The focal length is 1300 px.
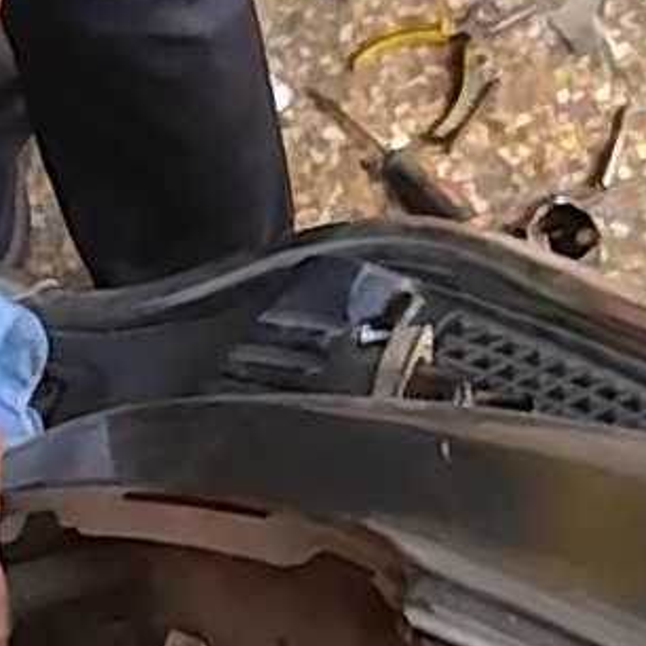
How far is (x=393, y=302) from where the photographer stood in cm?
50.6

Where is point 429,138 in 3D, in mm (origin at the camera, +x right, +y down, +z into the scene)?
(83, -143, 1002)

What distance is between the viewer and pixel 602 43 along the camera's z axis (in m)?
1.008

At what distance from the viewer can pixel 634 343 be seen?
18.42 inches

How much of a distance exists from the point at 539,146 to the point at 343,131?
15.4 cm

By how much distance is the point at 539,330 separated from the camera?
486mm

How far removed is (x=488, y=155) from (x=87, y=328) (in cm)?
47.9

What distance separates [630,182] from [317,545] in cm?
73.1

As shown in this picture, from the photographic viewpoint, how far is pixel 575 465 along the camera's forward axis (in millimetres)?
444

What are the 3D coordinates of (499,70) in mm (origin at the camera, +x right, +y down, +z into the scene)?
(139, -199, 1012)

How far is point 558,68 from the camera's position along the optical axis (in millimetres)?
1010

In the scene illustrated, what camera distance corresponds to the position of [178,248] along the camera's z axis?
0.766 meters

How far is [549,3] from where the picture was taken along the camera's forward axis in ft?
3.395

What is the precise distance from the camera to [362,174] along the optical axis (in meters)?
1.004

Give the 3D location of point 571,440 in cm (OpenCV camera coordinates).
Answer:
(8.8, 4.1, 45.2)

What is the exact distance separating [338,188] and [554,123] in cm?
17.5
